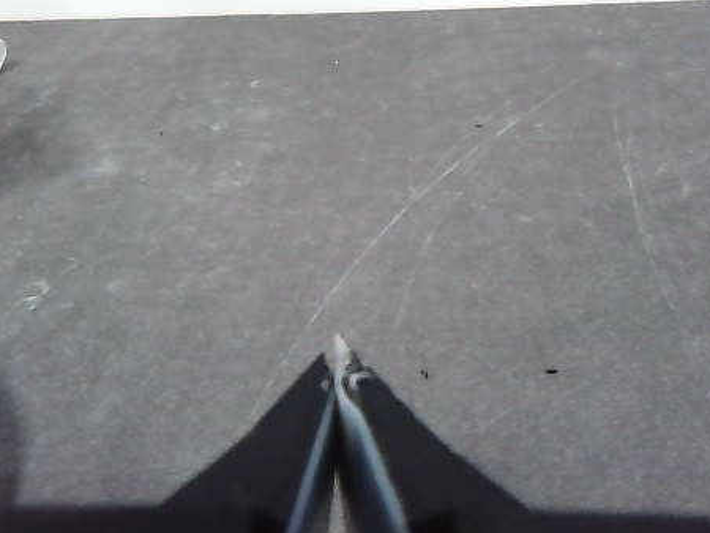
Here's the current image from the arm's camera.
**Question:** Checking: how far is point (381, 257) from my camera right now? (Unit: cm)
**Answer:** 37.8 cm

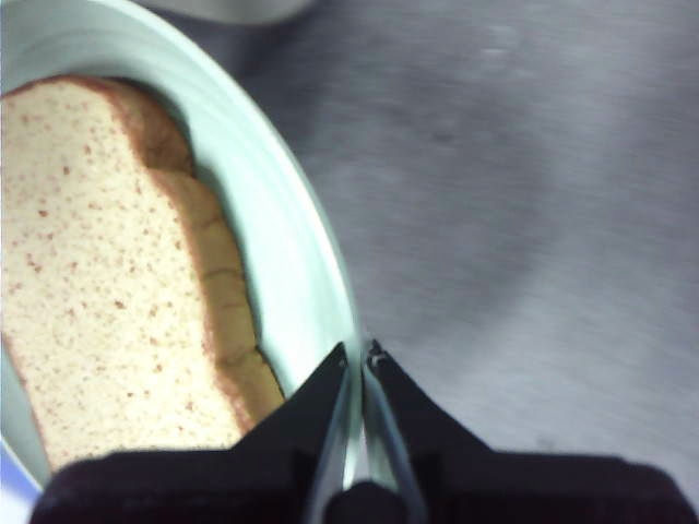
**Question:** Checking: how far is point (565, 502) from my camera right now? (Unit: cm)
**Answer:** 5.4 cm

